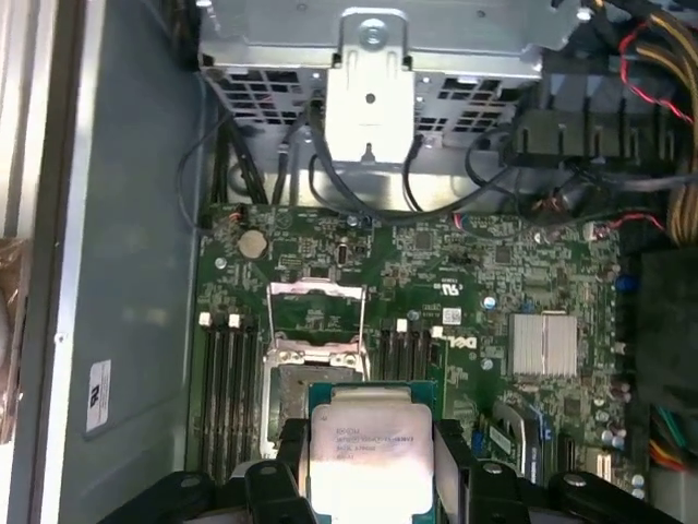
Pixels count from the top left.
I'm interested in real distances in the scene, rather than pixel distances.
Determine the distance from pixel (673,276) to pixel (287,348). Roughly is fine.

about 25 centimeters

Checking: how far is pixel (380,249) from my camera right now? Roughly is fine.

about 31 centimeters

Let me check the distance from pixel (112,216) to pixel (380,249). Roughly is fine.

about 17 centimeters

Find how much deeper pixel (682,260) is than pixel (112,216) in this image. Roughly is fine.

about 5 centimeters

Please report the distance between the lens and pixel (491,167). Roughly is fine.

about 33 centimeters

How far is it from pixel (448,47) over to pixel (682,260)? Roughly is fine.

about 18 centimeters

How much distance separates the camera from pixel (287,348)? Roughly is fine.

about 30 centimeters

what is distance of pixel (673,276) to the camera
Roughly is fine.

about 25 centimeters

